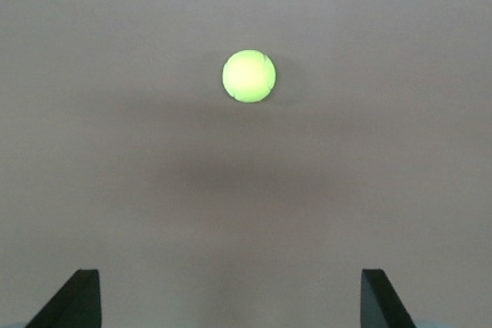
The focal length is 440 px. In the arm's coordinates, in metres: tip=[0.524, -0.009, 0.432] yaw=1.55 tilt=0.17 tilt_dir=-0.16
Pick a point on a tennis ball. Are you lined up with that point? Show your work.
Tennis ball: at (249, 73)
Going straight down, the gripper lands at: (258, 81)
Error right in the picture: about -0.009 m
Error up in the picture: about 0.010 m
Picture right, in the arm's axes = (cos(yaw), sin(yaw)) = (cos(1.55), sin(1.55)) = (0.021, 1.000)
Picture up, in the arm's axes = (-sin(yaw), cos(yaw)) = (-1.000, 0.021)
Move = error right * picture right + error up * picture up = -0.009 * (0.021, 1.000) + 0.010 * (-1.000, 0.021) = (-0.010, -0.009) m
Goal = tip + move = (0.524, -0.009) + (-0.010, -0.009) = (0.514, -0.018) m
Distance to move = sqrt((-0.010)^2 + (-0.009)^2) = 0.013 m
Lined up (within 0.02 m)? 0.013 < 0.02, so yes
